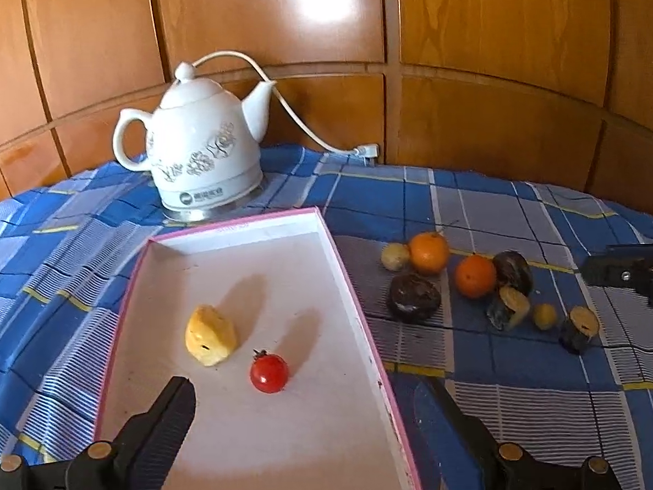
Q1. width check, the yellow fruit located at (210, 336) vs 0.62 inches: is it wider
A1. yep

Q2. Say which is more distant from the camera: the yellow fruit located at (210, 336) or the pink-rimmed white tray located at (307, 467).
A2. the yellow fruit

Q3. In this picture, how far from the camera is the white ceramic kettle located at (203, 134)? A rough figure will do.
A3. 14 inches

